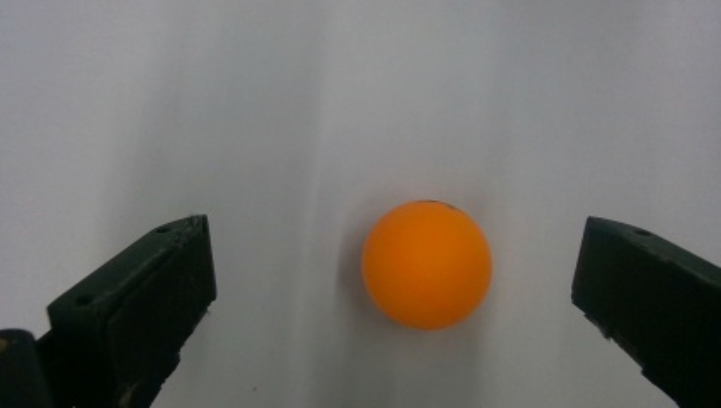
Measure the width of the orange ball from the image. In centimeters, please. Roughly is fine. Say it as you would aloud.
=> Four centimetres
